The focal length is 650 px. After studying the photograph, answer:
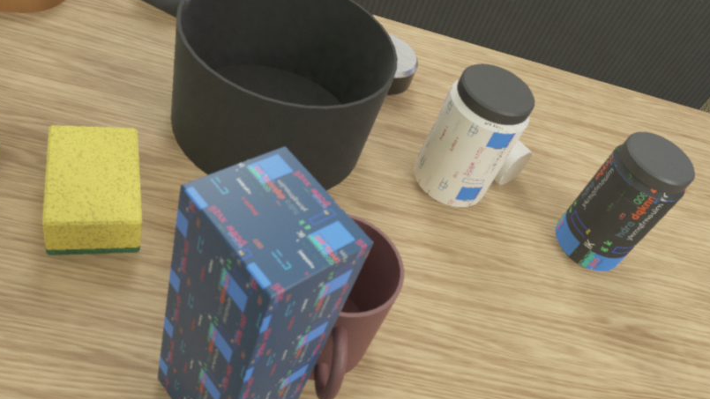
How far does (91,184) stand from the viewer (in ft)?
1.670

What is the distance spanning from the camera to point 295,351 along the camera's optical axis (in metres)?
0.370

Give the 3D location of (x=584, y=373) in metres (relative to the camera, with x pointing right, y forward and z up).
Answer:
(0.202, 0.568, -0.154)

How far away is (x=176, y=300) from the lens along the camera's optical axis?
377 mm

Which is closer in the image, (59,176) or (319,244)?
(319,244)

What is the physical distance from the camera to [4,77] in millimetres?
613

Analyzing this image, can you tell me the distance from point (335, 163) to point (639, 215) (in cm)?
28.1

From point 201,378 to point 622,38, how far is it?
42.08 inches

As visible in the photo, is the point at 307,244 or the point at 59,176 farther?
the point at 59,176

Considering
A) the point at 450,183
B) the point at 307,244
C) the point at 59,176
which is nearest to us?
the point at 307,244

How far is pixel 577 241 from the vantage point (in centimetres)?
63.9

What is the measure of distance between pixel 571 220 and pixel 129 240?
414mm

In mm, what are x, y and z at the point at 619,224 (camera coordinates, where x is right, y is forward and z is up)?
(247, 601, -23)

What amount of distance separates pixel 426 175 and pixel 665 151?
22.1cm

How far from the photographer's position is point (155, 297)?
0.505 metres

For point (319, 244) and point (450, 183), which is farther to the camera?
point (450, 183)

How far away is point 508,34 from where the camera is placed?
47.30 inches

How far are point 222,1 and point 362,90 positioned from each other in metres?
0.164

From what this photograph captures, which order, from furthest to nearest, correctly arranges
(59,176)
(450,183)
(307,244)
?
(450,183) → (59,176) → (307,244)

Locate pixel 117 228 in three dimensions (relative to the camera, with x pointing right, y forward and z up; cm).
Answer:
(-18.0, 49.8, -2.2)

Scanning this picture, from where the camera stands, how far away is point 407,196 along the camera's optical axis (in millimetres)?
655

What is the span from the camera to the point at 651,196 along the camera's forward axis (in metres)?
0.571

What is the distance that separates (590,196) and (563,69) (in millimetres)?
699
